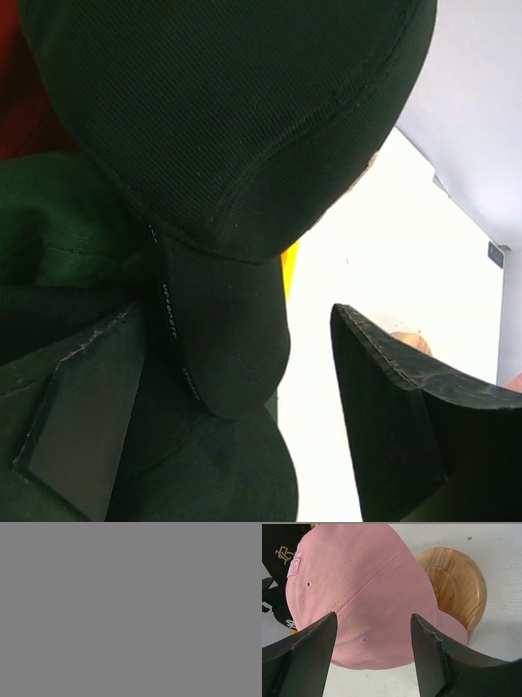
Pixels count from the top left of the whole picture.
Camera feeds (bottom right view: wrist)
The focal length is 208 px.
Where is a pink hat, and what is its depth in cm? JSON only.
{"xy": [355, 592], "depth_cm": 16.8}
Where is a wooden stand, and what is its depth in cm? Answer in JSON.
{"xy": [456, 584], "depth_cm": 30.1}
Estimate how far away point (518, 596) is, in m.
0.259
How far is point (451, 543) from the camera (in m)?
0.333
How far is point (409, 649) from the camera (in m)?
0.206
